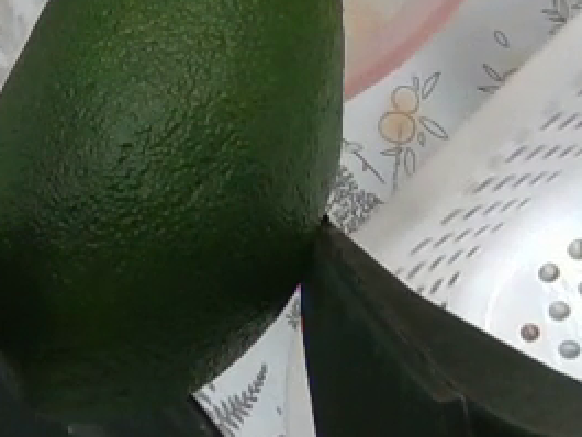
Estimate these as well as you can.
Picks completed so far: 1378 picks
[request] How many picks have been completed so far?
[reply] 1378 picks
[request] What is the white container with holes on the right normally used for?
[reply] Draining or rinsing food
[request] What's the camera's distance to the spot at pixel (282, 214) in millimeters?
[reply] ~125 mm
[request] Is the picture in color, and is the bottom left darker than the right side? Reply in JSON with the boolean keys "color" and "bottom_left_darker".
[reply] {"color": true, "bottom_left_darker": true}
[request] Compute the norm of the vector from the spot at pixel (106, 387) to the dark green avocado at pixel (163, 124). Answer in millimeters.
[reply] ~42 mm
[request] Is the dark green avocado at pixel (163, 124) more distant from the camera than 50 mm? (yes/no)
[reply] Yes
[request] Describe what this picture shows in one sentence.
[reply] A dark green, bumpy-skinned avocado is seen close up beside dark gripper fingers, with a white perforated basket and a white surface printed with plants and fruit behind it.
